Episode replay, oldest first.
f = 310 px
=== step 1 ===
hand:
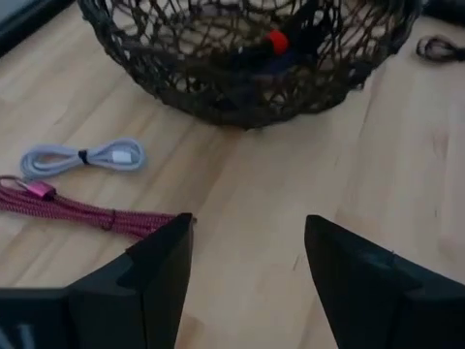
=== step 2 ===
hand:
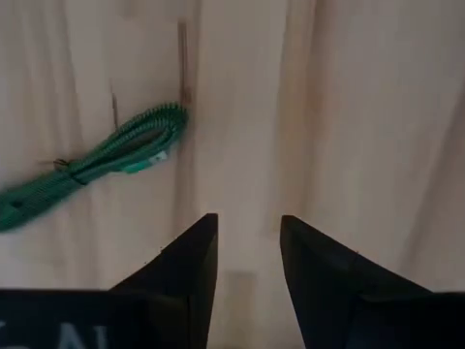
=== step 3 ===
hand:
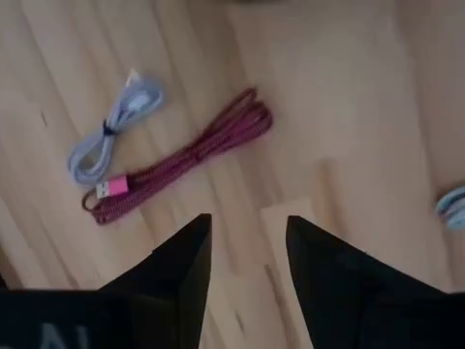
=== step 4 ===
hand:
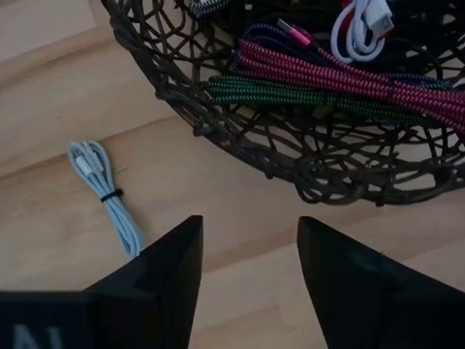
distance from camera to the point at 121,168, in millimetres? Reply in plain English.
Approximately 270 mm.
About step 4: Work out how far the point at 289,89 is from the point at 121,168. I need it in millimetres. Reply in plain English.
About 155 mm.
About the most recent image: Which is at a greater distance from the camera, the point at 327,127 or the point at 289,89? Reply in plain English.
It's the point at 327,127.
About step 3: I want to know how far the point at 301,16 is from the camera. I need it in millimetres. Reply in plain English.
Approximately 221 mm.
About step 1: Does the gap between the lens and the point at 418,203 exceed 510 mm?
No
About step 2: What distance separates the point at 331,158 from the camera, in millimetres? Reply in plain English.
The depth is 179 mm.
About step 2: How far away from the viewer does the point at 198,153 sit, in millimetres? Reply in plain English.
183 mm or so.
